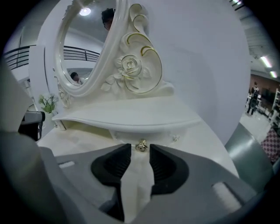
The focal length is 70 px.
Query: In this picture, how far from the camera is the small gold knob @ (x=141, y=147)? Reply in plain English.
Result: The depth of the small gold knob @ (x=141, y=147) is 12.4 centimeters.
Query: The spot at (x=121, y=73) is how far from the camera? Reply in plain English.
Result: From the lens, the spot at (x=121, y=73) is about 17.8 centimeters away.
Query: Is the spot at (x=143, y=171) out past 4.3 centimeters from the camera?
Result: Yes
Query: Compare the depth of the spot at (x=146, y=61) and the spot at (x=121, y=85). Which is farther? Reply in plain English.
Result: Of the spot at (x=146, y=61) and the spot at (x=121, y=85), the camera is farther from the spot at (x=121, y=85).
